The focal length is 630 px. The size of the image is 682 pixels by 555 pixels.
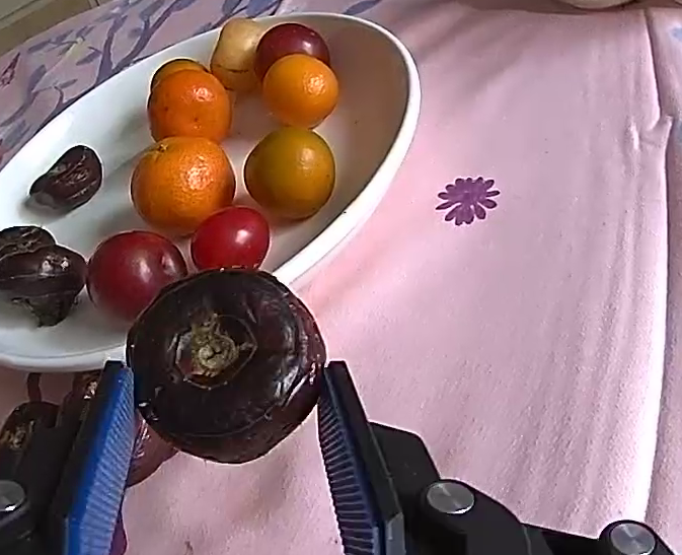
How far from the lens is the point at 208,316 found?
12.4 cm

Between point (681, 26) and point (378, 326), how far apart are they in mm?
217

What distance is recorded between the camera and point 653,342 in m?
0.176

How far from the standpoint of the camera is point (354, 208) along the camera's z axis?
0.209 m

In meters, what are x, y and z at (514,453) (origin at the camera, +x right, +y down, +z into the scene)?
(0.051, 0.050, 0.171)

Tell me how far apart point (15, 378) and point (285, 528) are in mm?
160

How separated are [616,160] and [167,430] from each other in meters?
0.195

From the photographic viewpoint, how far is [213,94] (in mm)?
300

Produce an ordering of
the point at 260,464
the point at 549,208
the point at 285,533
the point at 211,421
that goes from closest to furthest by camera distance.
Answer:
the point at 211,421 → the point at 285,533 → the point at 260,464 → the point at 549,208

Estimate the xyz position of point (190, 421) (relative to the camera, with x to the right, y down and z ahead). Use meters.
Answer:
(-0.028, 0.028, 0.116)

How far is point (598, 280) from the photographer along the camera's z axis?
0.197m

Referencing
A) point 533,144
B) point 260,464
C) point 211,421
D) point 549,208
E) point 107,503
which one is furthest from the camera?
point 533,144

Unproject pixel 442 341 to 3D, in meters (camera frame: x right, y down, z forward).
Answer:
(0.034, 0.021, 0.206)

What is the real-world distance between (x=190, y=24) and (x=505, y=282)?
0.381 meters

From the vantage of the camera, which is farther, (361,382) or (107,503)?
(361,382)

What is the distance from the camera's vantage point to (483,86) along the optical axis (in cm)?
29.0

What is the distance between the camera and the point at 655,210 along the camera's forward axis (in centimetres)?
20.6

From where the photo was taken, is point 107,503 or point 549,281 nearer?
point 107,503

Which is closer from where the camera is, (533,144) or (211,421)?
(211,421)

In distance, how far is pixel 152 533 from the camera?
0.624ft

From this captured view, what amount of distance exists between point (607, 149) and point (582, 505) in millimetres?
143

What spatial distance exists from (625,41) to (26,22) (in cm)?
129.8

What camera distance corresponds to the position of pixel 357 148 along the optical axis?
0.279m
